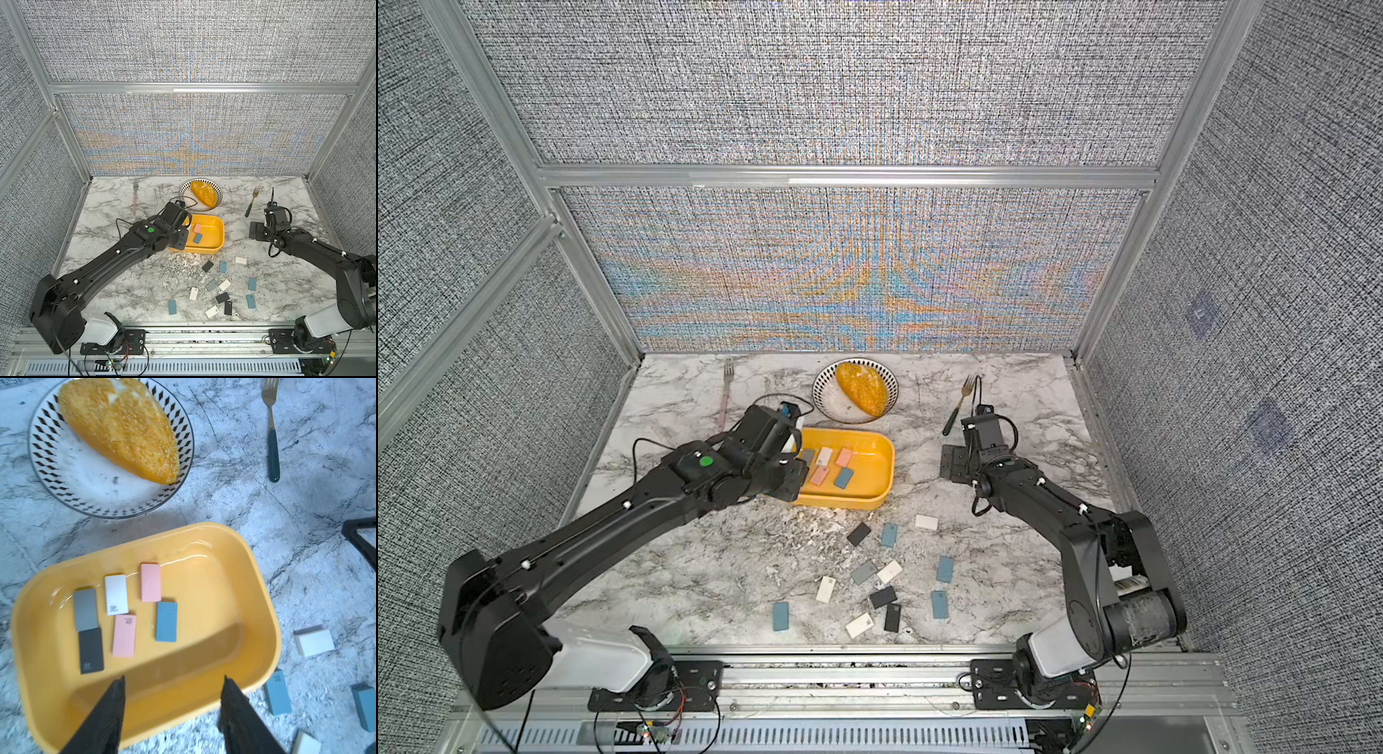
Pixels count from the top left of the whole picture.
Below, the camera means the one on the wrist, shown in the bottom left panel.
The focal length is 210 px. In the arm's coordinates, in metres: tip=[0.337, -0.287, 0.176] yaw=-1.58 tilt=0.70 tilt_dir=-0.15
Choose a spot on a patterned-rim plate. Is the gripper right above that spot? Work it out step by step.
Patterned-rim plate: at (44, 472)
Where the gripper would land: (154, 646)
Error right in the picture ≈ -0.134 m
Error up in the picture ≈ 0.192 m
Picture right, in the arm's axes = (cos(yaw), sin(yaw)) = (cos(-1.58), sin(-1.58)) = (-0.009, -1.000)
Picture up, in the arm's axes = (-sin(yaw), cos(yaw)) = (1.000, -0.009)
Move = error right × picture right + error up × picture up = -0.134 × (-0.009, -1.000) + 0.192 × (1.000, -0.009) = (0.193, 0.132) m
Target = tip + move = (0.337, -0.287) + (0.193, 0.132) = (0.530, -0.155) m
Length of the move = √(0.193² + 0.132²) = 0.234 m
Lined up (within 0.02 m)? 0.234 ≥ 0.02, so no
